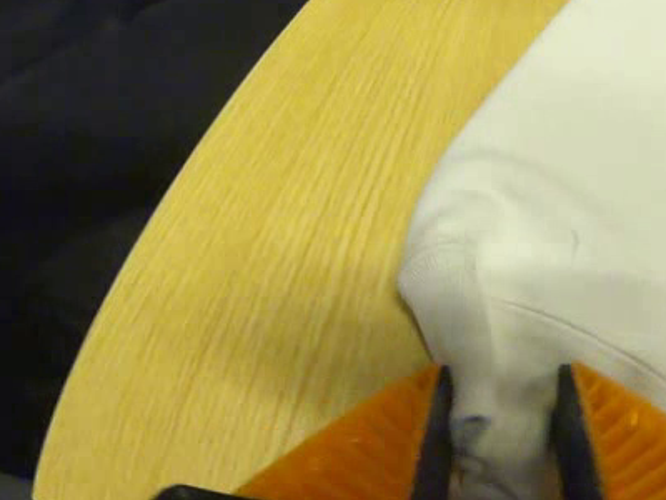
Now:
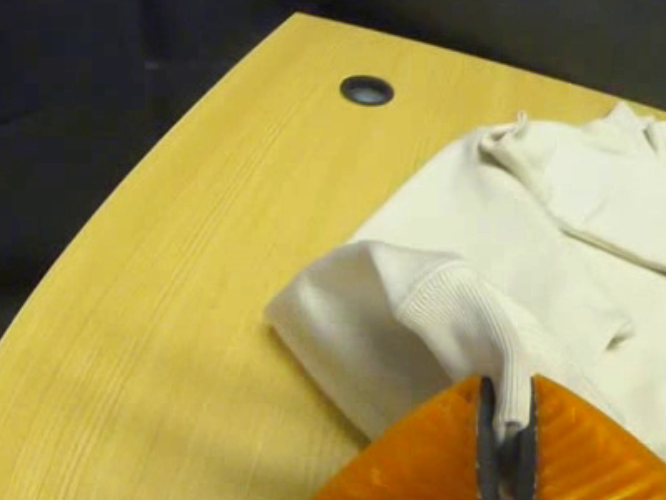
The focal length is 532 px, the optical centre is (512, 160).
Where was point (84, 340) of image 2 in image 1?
[369, 50]
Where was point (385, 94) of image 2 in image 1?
out of view
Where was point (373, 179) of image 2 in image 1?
out of view
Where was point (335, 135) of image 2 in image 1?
out of view
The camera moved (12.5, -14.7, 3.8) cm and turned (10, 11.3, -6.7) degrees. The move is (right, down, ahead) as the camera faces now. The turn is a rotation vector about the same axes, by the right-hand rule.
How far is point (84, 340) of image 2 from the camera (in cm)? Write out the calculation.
Match in image 1: (369, 50)
Lens distortion: too large to triangulate
Depth ≈ 21.3 cm
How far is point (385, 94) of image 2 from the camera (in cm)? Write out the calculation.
Match in image 1: out of view, so can't triangulate
Depth ≈ 50.4 cm
